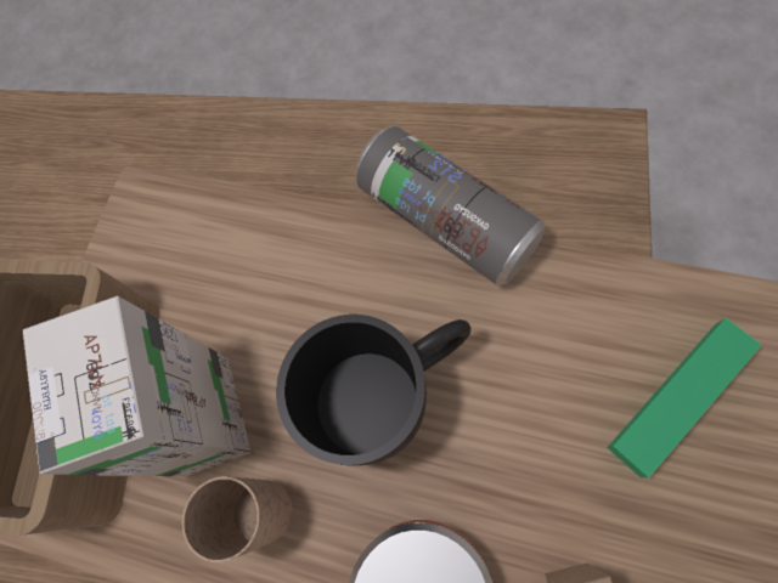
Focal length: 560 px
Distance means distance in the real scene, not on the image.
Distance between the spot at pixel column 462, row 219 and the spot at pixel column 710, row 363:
18.2 cm
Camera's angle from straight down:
20°
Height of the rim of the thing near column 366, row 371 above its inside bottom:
7.1 cm
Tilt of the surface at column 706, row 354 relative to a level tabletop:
1°
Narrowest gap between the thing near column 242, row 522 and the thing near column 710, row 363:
20.8 cm
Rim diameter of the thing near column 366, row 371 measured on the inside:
7.5 cm
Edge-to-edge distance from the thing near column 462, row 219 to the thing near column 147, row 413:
15.5 cm
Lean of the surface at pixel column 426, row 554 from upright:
90°
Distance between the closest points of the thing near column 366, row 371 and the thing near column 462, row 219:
4.0 cm
